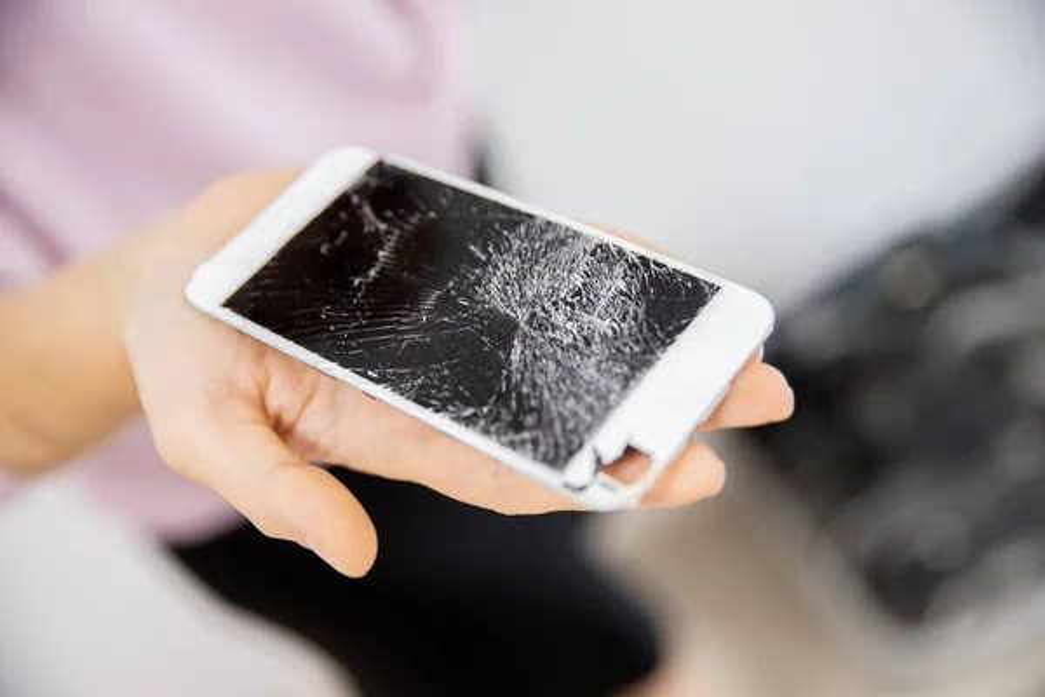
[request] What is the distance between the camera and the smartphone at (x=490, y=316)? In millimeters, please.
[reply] roughly 379 millimeters
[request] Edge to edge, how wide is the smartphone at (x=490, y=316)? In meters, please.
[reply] roughly 0.06 meters
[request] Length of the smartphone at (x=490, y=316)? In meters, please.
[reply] roughly 0.13 meters
